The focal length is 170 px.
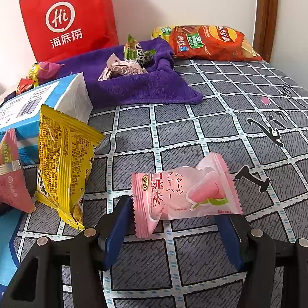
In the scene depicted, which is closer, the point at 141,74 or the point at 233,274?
the point at 233,274

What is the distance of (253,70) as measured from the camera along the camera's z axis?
0.262 m

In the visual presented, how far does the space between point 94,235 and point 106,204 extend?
5.2 centimetres

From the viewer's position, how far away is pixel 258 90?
20.9 cm

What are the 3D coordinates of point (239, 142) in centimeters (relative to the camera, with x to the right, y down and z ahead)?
(8.0, -1.1, 14.5)

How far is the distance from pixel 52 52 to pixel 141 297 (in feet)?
1.673

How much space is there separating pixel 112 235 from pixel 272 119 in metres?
0.198

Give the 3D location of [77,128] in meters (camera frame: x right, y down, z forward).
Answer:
(-0.061, -0.020, 0.126)

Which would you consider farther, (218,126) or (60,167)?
(218,126)

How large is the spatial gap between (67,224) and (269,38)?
26.74 inches

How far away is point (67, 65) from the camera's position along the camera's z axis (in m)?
0.333

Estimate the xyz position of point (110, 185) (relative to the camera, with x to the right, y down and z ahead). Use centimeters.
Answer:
(-3.6, 2.6, 13.5)

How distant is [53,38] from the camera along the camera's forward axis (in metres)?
0.303

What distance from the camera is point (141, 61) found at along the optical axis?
0.269 metres

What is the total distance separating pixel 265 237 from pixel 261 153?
0.095m

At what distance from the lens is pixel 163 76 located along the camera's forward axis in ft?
0.603

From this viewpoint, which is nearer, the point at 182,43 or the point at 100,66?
the point at 182,43

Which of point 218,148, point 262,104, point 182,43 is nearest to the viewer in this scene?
point 218,148

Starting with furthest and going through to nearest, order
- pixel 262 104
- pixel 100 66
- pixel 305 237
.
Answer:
pixel 100 66 → pixel 262 104 → pixel 305 237

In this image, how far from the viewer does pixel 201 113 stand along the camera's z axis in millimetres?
180

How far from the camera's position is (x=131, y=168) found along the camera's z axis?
0.144 m

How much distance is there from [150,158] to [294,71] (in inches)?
20.16

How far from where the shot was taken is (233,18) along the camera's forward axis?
0.378 meters
